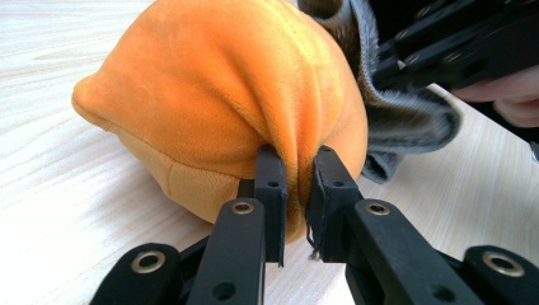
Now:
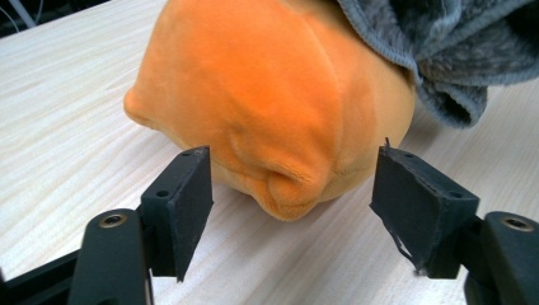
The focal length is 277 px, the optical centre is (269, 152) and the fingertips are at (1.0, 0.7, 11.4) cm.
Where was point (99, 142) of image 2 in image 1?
[13, 119]
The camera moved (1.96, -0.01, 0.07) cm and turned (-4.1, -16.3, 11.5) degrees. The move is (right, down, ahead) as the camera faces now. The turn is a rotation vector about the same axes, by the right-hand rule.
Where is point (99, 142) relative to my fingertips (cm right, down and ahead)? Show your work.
Match in image 1: (13, 119)
Lens distortion: small
Corrected for the turn = (13, 119) rotated by (4.1, 16.3, -11.5) degrees = (127, 142)
Disparity in x = 127 - 99 = 28 px
Pixels from centre = 127 - 269 = -142 px
Depth = (focal length * move right - pixels from centre * move ahead) / disparity = (277 * 1.96 - (-142) * 0.07) / 28 = (542.92 - (-9.94)) / 28 = 552.86 / 28 = 19.7 cm
Right of the camera = (x - centre x) * depth / focal length = (99 - 269) * 19.7 / 277 = -12.1 cm
Down from the camera = (y - centre y) * depth / focal length = (142 - 152) * 19.7 / 277 = -0.7 cm
From the fingertips = (right, down, depth) - fingertips = (-12.1, -0.7, 19.7) - (1.0, 0.7, 11.4) = (-13.1, -1.4, 8.3) cm
Between the fingers? no
